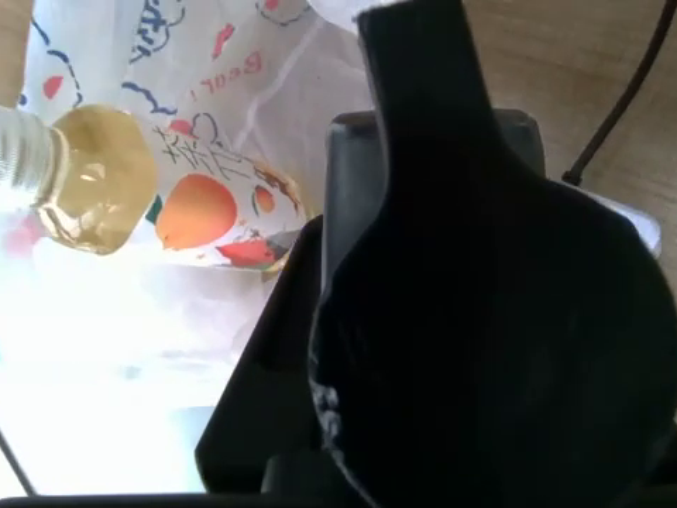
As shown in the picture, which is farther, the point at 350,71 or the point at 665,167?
the point at 350,71

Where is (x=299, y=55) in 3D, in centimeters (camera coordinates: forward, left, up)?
(32.7, 2.7, 14.0)

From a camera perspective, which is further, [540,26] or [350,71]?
[350,71]

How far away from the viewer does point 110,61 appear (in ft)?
0.702

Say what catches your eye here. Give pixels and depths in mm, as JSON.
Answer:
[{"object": "bottle", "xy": [72, 168], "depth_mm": 186}]

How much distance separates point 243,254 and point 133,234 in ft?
0.214

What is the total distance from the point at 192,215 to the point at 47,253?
93mm

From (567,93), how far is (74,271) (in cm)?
28.2

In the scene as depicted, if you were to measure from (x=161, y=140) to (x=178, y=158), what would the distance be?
1.1cm

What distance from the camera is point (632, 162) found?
0.210 m

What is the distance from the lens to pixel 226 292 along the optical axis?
0.309 metres

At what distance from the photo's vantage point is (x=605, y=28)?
22.6 cm

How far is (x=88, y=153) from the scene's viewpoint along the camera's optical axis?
0.192 metres

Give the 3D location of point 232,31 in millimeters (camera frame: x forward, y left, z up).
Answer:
(312, 71, 149)

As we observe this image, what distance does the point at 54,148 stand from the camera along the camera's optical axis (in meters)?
0.183

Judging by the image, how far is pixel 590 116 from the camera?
0.224 metres

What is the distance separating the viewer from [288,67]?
328 mm

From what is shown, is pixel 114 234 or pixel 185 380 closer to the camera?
pixel 114 234
